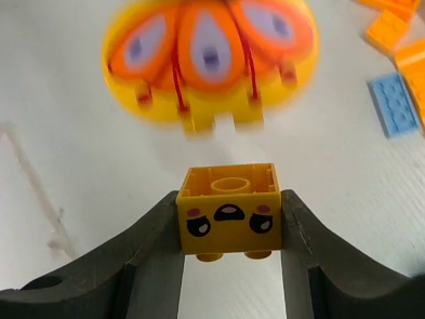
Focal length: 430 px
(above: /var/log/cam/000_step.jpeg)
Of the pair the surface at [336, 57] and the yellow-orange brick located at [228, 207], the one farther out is the surface at [336, 57].
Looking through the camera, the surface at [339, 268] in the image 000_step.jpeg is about 7.9 cm away.
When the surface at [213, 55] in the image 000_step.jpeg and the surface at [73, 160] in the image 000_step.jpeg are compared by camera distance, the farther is the surface at [73, 160] in the image 000_step.jpeg.
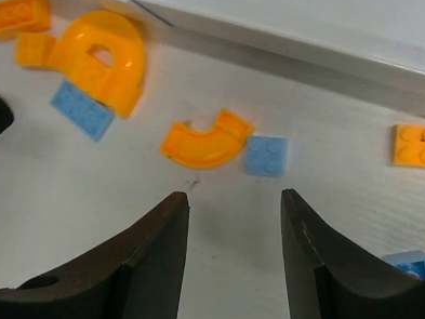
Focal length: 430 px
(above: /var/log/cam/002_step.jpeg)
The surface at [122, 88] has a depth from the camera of 20.0 cm.
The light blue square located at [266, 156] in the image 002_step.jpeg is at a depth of 17.9 cm.
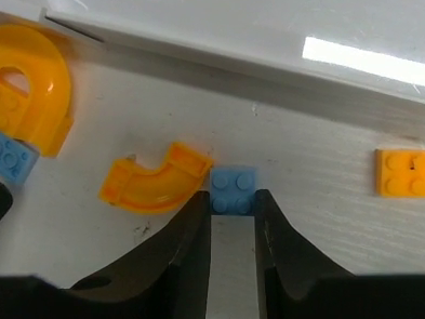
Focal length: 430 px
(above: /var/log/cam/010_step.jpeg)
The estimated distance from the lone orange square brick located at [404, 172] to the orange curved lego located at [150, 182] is 8.8 cm.
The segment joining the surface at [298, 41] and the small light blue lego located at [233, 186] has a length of 5.6 cm.
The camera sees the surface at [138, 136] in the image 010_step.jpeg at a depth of 16.3 cm.
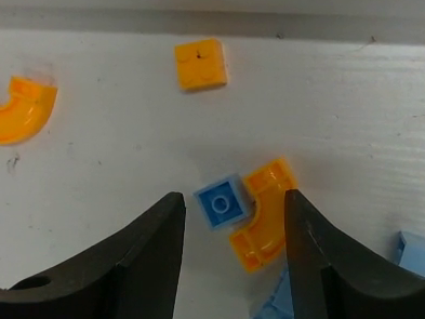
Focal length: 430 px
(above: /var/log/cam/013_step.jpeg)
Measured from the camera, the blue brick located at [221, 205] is 16.1 cm away.
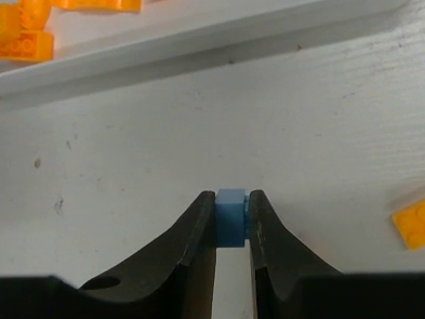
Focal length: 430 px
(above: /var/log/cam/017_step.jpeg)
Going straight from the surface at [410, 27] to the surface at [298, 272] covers 13.9 cm.
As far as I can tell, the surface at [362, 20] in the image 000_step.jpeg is 22.2 cm from the camera.
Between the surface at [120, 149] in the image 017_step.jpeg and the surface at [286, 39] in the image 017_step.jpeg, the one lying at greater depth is the surface at [120, 149] in the image 017_step.jpeg.
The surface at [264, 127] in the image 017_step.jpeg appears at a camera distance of 20.1 cm.
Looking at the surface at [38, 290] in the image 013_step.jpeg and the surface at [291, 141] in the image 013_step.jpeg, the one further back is the surface at [291, 141] in the image 013_step.jpeg.
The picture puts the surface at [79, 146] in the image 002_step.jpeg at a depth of 21.5 cm.
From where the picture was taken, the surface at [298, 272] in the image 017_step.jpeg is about 7.9 cm away.
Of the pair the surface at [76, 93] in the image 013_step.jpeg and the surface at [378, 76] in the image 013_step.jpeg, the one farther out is the surface at [76, 93] in the image 013_step.jpeg.
